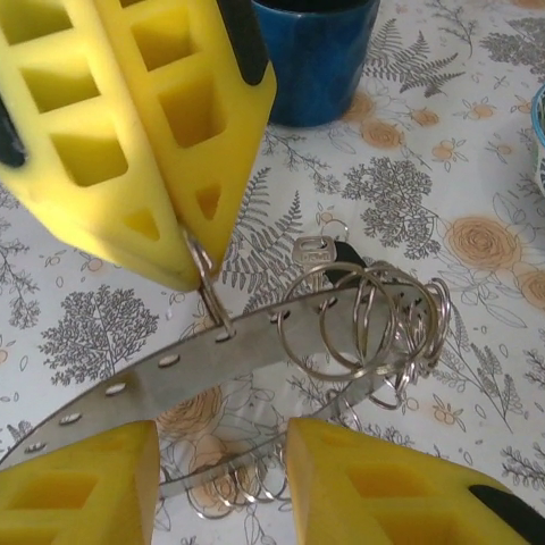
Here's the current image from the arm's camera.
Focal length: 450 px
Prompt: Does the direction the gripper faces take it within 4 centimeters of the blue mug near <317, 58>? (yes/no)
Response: no

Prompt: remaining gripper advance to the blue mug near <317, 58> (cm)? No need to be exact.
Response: 23 centimeters more.

